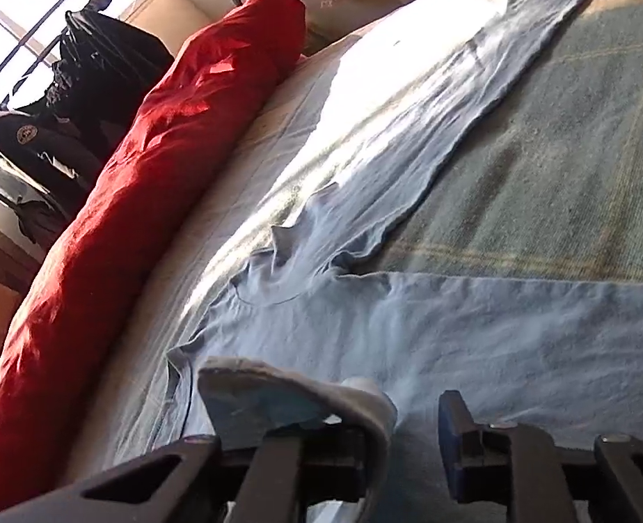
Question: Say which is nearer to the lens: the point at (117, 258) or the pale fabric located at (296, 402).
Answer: the pale fabric located at (296, 402)

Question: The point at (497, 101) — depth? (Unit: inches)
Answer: about 12.1 in

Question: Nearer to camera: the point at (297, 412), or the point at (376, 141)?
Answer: the point at (297, 412)

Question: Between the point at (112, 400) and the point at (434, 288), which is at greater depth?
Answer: the point at (112, 400)

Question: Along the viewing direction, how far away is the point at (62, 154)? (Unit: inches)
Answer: about 54.7 in

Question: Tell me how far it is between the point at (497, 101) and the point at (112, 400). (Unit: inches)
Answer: about 21.0 in

